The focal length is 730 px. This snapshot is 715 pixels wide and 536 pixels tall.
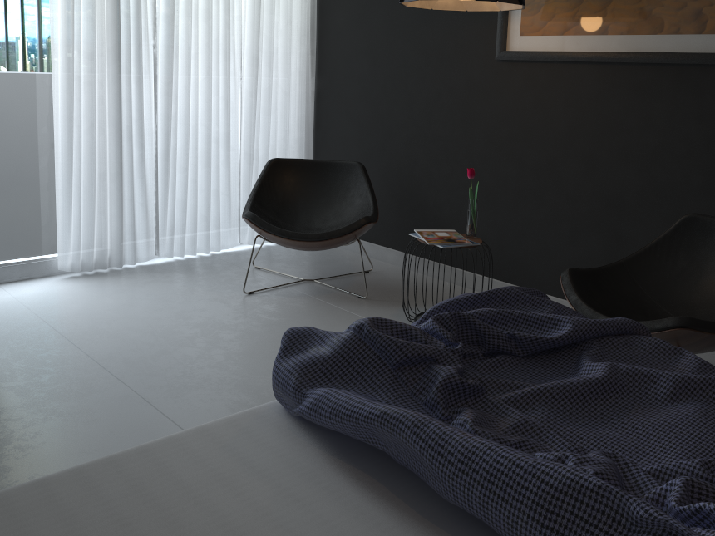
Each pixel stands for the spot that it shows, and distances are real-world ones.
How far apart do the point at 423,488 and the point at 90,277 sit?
3.29 metres

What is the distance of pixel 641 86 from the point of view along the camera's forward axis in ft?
11.1

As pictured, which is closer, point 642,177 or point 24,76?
point 642,177

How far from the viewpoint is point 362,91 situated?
4.81 metres

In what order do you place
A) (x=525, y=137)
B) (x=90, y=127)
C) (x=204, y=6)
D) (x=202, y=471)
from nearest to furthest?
(x=202, y=471) → (x=525, y=137) → (x=90, y=127) → (x=204, y=6)

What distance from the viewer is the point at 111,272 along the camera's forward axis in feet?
14.5

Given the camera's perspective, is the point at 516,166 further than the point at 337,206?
No

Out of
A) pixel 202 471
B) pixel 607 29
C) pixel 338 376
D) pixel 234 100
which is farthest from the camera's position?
pixel 234 100

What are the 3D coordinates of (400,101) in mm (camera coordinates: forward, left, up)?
(4564, -271, 1049)

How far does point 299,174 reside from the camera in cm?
457

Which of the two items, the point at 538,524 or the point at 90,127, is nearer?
the point at 538,524

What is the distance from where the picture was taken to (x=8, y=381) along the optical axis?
116 inches

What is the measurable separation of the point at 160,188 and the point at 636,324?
3323 millimetres

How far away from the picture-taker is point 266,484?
59.3 inches

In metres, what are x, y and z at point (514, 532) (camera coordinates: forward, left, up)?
(1.24, -0.25, -0.42)

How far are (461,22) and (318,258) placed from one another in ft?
5.87

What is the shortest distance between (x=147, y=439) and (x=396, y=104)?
9.10ft

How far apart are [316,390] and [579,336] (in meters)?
0.71

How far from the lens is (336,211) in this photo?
14.7ft

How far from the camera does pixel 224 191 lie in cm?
488

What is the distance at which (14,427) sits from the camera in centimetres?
259

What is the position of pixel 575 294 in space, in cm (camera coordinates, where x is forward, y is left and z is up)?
(296, -87, -10)

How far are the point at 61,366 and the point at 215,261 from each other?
175 cm
